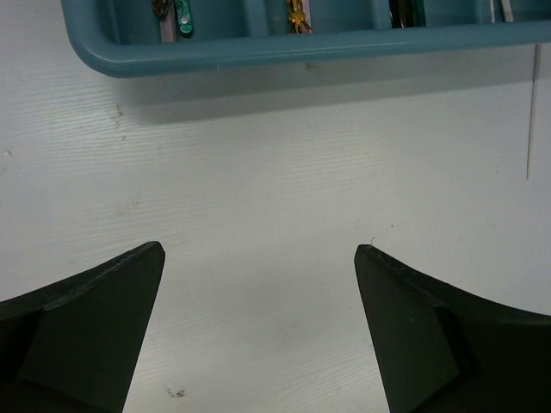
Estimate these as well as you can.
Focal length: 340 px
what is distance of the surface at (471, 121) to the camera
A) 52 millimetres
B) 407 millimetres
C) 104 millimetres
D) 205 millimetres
B
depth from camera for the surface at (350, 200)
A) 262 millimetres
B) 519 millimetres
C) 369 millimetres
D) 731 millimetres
C
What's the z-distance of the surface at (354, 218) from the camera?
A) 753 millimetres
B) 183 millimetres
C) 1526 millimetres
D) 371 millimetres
D
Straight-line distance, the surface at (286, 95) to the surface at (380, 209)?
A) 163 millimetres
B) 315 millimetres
A
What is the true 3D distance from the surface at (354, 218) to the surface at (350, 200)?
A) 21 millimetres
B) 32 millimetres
A
